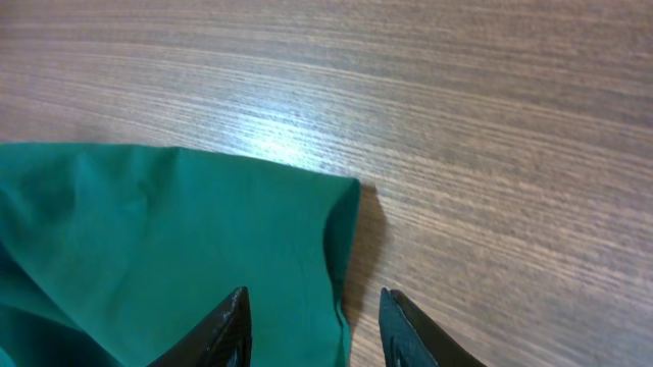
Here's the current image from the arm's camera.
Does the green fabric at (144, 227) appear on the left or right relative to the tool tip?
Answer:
Left
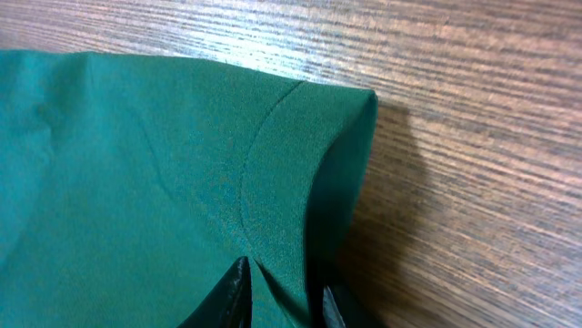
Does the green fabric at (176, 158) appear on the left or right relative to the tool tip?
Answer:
Left
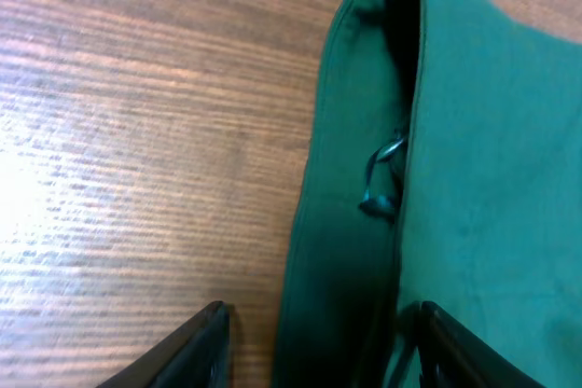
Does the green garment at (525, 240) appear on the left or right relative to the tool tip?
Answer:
Right
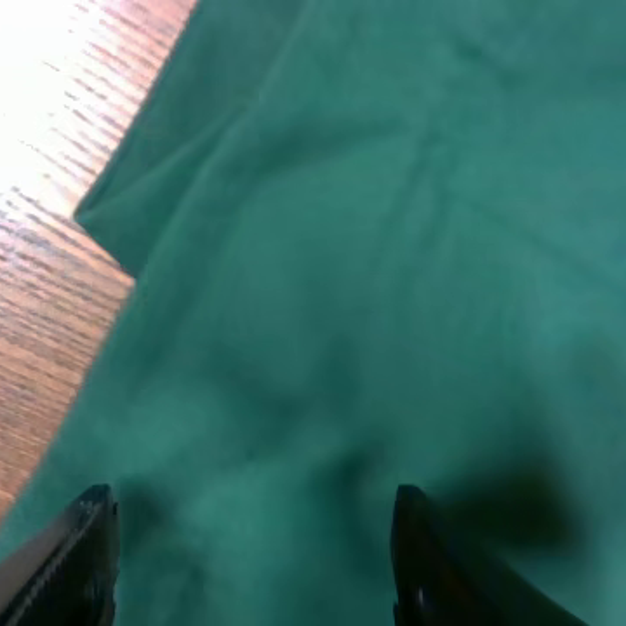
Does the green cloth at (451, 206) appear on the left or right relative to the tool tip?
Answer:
Right
